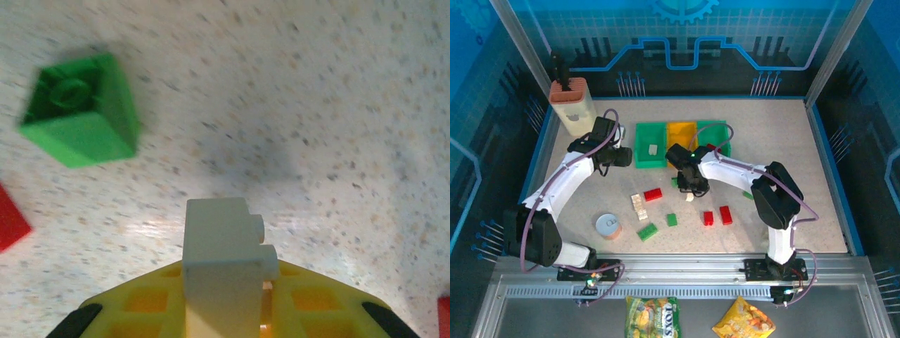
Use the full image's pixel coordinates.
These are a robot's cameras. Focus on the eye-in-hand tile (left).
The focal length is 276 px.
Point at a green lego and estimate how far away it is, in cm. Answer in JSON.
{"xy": [80, 113], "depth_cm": 9.1}
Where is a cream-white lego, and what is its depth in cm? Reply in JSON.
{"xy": [222, 246], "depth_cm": 6.7}
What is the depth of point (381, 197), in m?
0.126
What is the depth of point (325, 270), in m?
0.140
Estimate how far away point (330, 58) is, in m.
0.109
